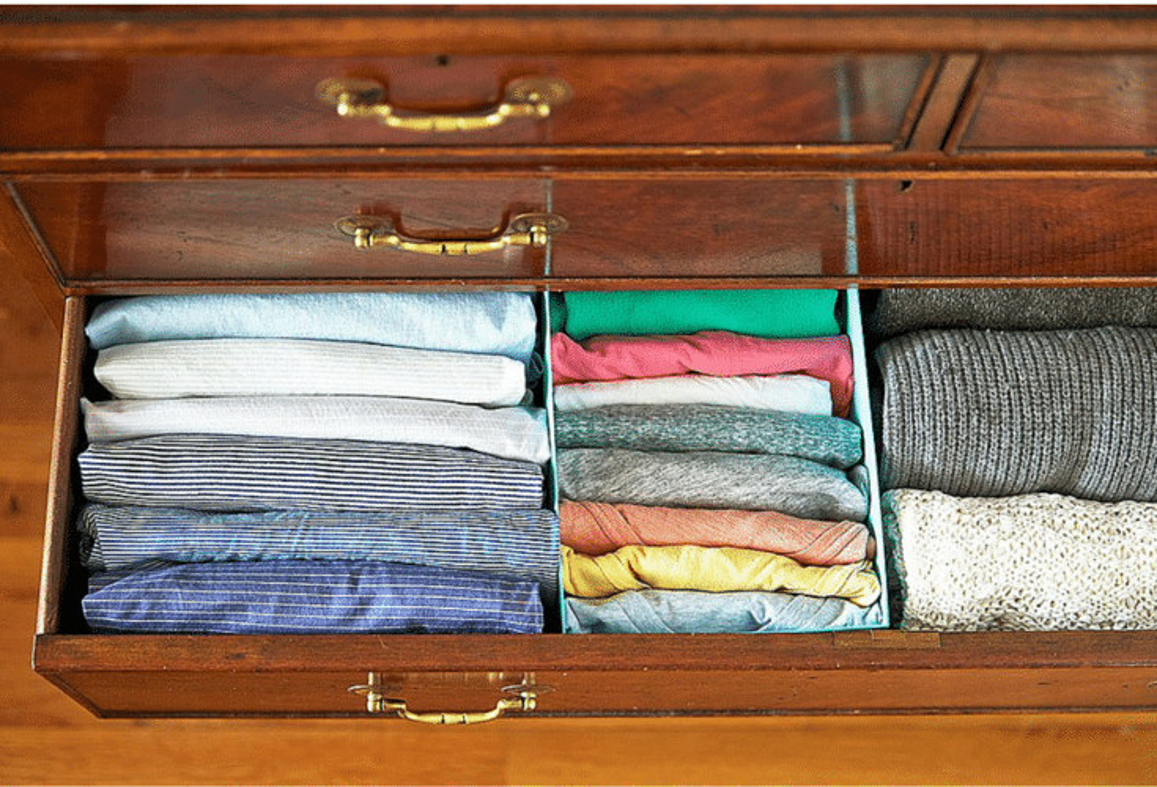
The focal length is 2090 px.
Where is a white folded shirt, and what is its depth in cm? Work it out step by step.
Location: (326, 422)
Edges: (84, 413), (543, 428)
Apparent size = √((543 − 84)² + (428 − 413)²) = 459 px
Actual size ≈ 26.5 cm
Depth = focal length × actual size / apparent size = 2090 × 26.5 / 459 = 120.7 cm
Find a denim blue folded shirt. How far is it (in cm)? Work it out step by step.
Location: (312, 598)
Edges: (85, 598), (539, 602)
Apparent size = √((539 − 85)² + (602 − 598)²) = 454 px
Actual size ≈ 25.0 cm
Depth = focal length × actual size / apparent size = 2090 × 25.0 / 454 = 115.1 cm
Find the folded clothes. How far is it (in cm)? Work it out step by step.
Location: (323, 537)
Edges: (82, 532), (554, 542)
Apparent size = √((554 − 82)² + (542 − 532)²) = 472 px
Actual size ≈ 26.5 cm
Depth = focal length × actual size / apparent size = 2090 × 26.5 / 472 = 117.3 cm
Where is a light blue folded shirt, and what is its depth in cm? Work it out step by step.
Location: (328, 318)
Edges: (92, 318), (535, 321)
Apparent size = √((535 − 92)² + (321 − 318)²) = 443 px
Actual size ≈ 26.0 cm
Depth = focal length × actual size / apparent size = 2090 × 26.0 / 443 = 122.7 cm
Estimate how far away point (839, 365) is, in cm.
125.7
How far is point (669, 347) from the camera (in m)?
1.25
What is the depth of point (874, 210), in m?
1.12
